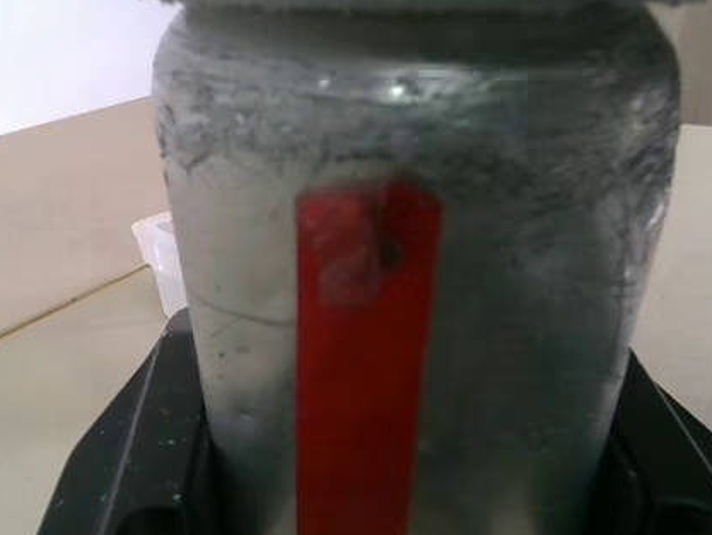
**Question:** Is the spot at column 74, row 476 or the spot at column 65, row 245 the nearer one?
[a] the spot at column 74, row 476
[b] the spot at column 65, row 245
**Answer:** [a]

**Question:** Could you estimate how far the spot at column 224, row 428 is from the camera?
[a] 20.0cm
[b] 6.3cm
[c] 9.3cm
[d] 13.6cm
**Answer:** [b]

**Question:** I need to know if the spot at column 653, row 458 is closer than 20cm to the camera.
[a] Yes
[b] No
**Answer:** [a]

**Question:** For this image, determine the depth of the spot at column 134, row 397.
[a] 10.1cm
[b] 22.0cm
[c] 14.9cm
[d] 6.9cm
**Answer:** [d]

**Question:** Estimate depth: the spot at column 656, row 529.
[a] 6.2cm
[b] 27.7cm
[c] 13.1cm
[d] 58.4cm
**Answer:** [a]

